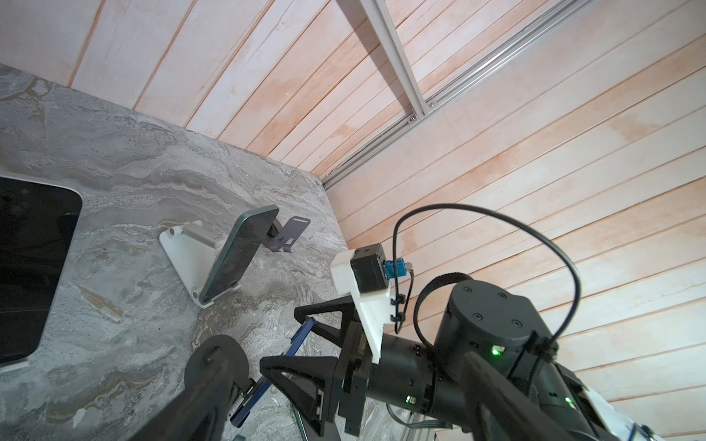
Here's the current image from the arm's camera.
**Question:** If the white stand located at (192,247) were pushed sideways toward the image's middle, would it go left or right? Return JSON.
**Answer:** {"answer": "right"}

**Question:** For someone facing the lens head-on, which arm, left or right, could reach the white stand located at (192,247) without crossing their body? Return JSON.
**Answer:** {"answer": "right"}

